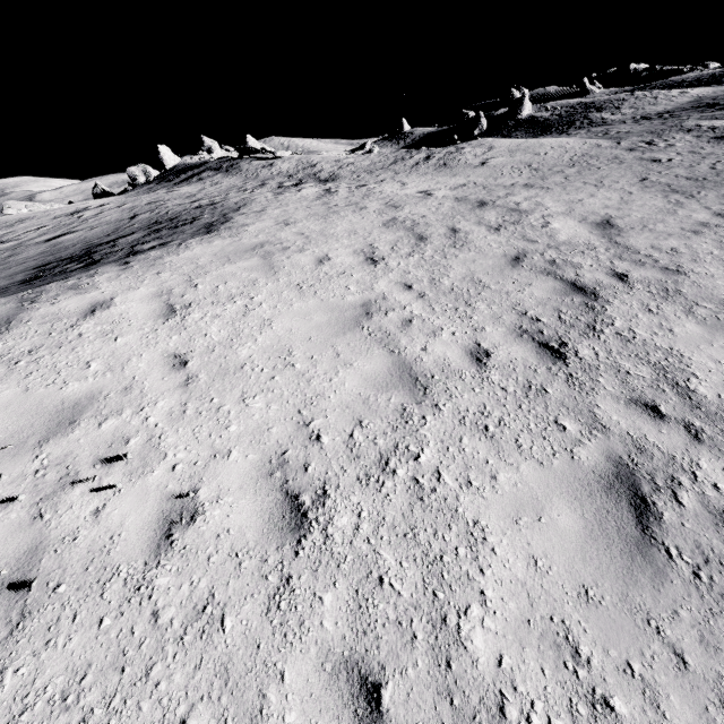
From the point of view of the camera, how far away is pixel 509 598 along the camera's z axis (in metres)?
2.76

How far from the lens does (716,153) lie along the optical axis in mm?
15156

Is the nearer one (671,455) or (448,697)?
(448,697)

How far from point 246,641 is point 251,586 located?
356 mm

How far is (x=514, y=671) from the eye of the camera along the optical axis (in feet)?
8.00

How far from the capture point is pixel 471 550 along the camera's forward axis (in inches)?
119

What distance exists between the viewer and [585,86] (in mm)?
73188

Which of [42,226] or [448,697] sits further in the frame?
[42,226]

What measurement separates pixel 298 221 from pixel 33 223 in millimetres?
16181

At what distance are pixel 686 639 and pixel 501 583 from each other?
1.23 metres

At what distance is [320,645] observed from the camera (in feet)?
8.33

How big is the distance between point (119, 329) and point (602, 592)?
21.2 ft

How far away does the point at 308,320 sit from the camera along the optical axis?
5801 millimetres

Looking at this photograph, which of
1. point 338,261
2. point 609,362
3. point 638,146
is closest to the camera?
point 609,362

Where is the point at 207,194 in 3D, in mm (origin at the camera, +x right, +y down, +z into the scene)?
(-8718, -9484, 20438)

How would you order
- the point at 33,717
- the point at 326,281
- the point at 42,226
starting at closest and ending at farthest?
the point at 33,717, the point at 326,281, the point at 42,226

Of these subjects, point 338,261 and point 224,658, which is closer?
point 224,658

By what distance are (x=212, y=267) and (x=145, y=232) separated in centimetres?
674

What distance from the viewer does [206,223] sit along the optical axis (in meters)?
11.7

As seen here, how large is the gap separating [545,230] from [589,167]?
9963mm

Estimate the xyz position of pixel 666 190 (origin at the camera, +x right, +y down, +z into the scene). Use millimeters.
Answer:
(9758, -5485, 11586)

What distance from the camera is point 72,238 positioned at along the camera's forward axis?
45.9 ft

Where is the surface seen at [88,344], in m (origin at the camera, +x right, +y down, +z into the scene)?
(-3.84, -0.25, 5.08)
